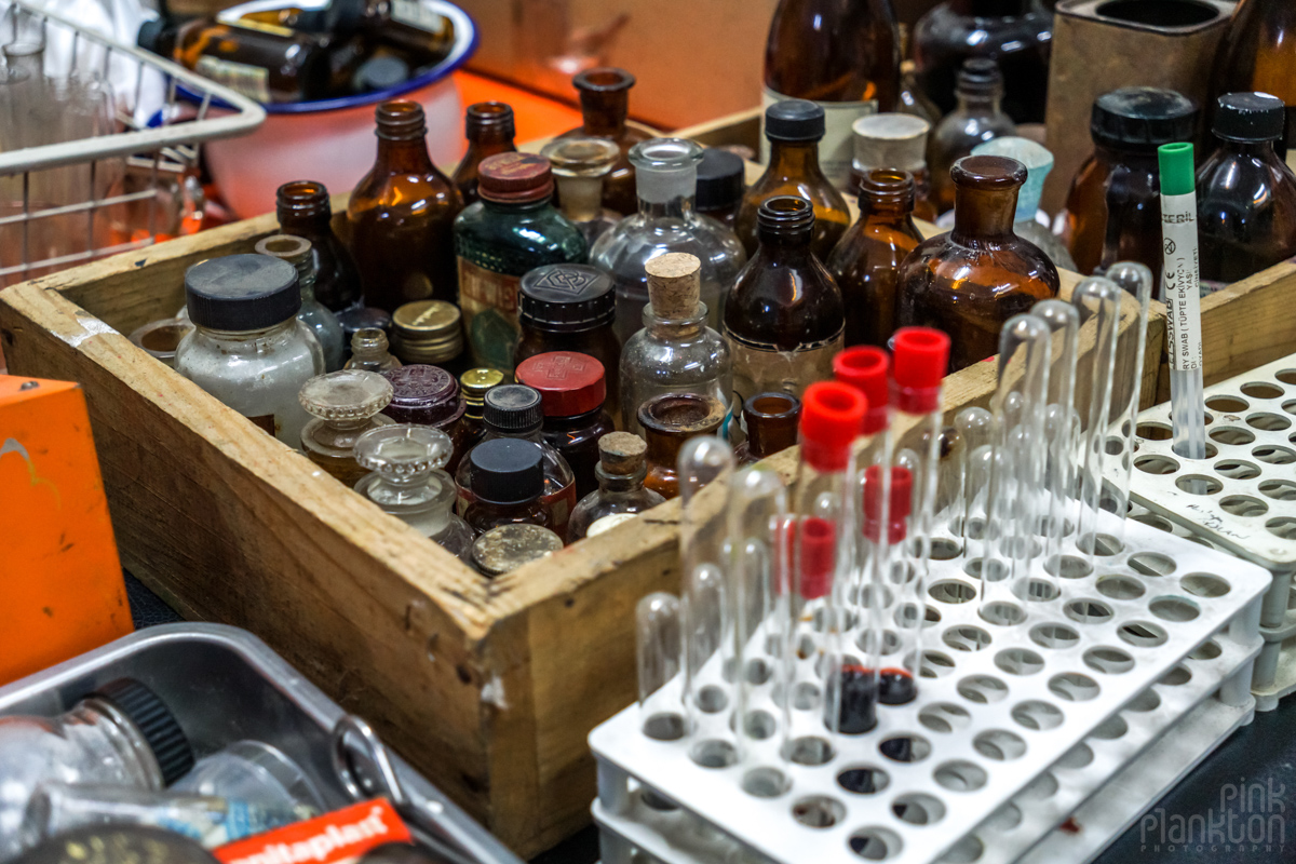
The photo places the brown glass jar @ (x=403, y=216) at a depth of 94.3 cm.
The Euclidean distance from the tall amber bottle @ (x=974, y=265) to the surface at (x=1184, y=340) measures 9.1 cm.
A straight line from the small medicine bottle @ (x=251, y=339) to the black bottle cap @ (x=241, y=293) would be 2.5 cm long.
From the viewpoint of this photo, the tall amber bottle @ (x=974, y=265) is 83.1 cm away.
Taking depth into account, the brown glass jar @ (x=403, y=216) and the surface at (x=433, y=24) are 31.9 cm apart.
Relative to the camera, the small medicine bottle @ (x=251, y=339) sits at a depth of 83.7 cm.
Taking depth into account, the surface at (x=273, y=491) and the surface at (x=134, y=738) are 10.5 cm apart.
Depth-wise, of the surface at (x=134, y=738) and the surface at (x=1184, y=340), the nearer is the surface at (x=134, y=738).
